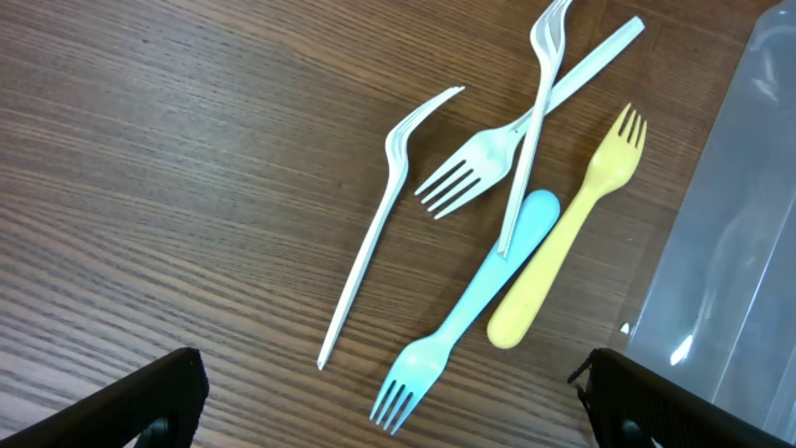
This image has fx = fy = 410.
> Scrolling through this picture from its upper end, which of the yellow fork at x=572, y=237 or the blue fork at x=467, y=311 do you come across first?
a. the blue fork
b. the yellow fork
b. the yellow fork
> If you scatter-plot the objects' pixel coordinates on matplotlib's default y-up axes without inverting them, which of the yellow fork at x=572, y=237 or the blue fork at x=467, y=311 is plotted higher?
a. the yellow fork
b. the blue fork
b. the blue fork
